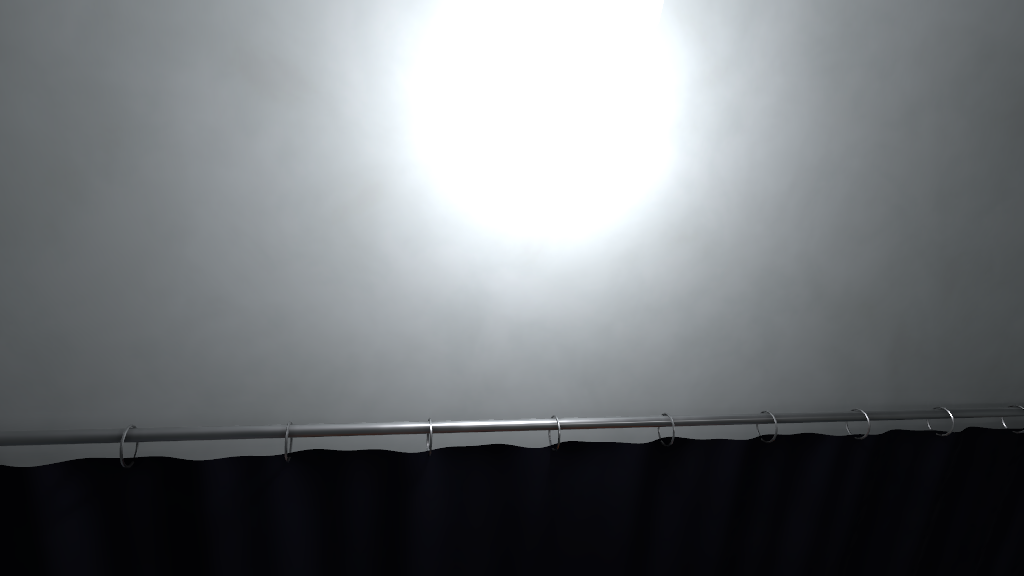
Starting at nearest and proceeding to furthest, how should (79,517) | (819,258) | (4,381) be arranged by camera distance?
(79,517) → (4,381) → (819,258)

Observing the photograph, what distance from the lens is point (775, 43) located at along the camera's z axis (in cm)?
91.1

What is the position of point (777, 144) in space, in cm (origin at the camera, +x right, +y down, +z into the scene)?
(47.6, -25.8, 96.5)

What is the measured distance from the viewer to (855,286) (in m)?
1.094

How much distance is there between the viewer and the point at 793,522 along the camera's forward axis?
1018 millimetres

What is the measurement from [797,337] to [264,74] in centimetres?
107.0

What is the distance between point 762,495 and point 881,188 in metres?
0.630

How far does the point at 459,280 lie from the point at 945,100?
97.7 cm

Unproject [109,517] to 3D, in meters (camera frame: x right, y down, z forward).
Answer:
(-0.542, 0.309, 0.724)

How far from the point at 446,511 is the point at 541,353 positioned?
0.311 metres

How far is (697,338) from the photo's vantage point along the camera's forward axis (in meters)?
1.045

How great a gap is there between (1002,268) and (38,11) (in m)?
1.764

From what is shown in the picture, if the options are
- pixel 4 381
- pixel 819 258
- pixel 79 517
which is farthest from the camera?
pixel 819 258

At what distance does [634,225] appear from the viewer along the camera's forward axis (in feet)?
3.109

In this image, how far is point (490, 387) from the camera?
97.5 centimetres

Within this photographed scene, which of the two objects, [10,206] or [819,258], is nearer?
[10,206]

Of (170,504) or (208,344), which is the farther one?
(208,344)

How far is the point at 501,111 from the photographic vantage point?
0.842 m

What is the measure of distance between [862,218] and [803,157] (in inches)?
7.68

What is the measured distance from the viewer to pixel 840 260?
3.503ft

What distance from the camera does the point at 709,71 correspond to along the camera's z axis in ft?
2.949

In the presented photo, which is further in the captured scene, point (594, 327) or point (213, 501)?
point (594, 327)

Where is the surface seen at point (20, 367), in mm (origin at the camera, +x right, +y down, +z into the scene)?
(-725, 117, 793)
